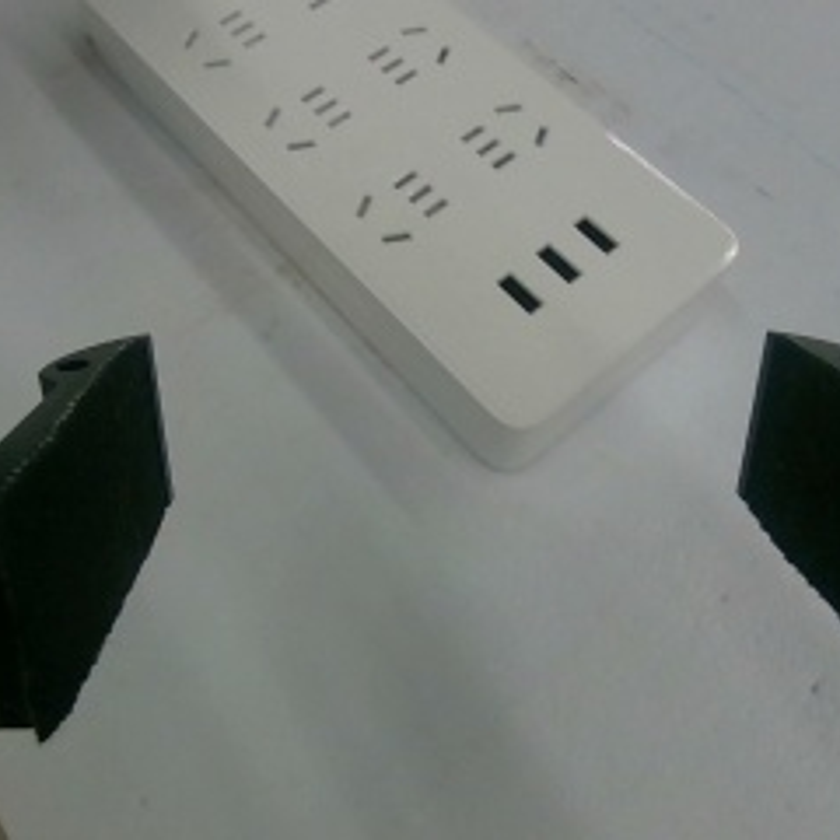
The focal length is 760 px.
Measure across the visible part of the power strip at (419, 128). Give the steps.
Real size ~ 8.6 cm
Opposite edges: (291, 257), (499, 49)
Apparent size = sqrt((499 - 291)**2 + (257 - 49)**2) = 294 px
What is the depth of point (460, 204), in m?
0.201
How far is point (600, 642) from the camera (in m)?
0.187
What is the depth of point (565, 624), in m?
0.189
